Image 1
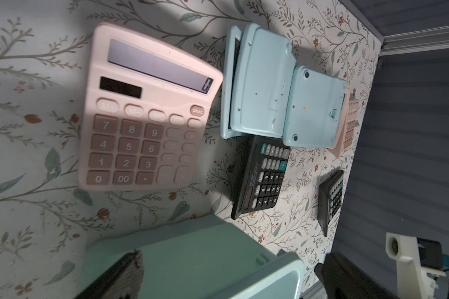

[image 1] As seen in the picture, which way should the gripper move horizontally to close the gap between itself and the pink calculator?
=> Left.
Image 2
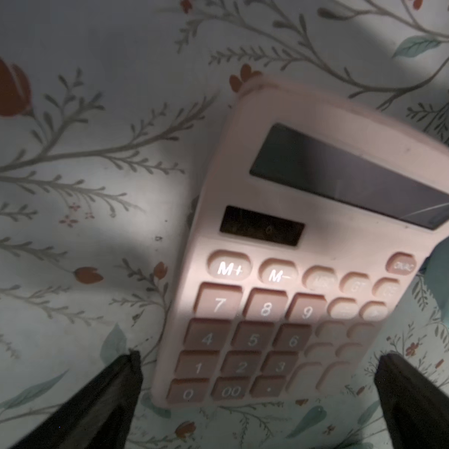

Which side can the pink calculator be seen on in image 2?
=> Right.
